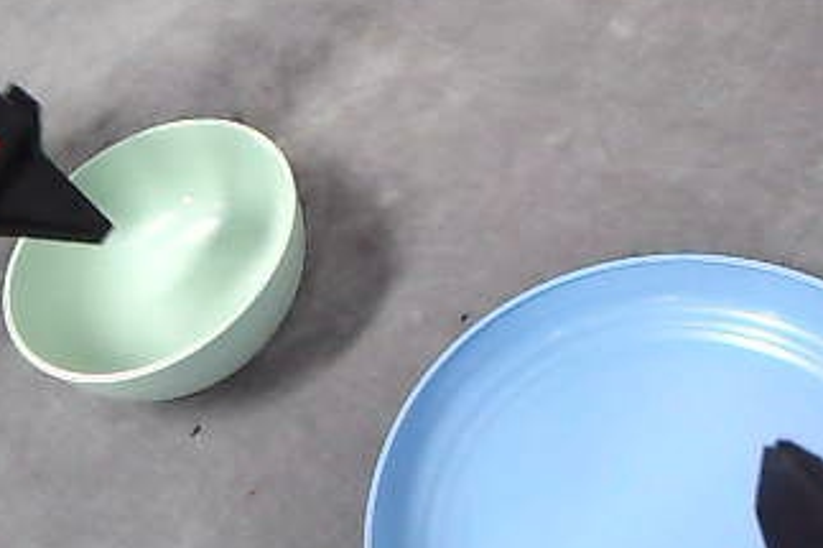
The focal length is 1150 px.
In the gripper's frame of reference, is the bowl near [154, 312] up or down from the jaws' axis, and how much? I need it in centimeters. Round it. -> The up/down offset of the bowl near [154, 312] from the tool axis, in the gripper's own frame, is 17 cm down.
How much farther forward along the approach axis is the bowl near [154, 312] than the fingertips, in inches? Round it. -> Approx. 15 in.
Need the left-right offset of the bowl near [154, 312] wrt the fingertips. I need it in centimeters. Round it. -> 8 cm to the left to line up with the bowl near [154, 312].
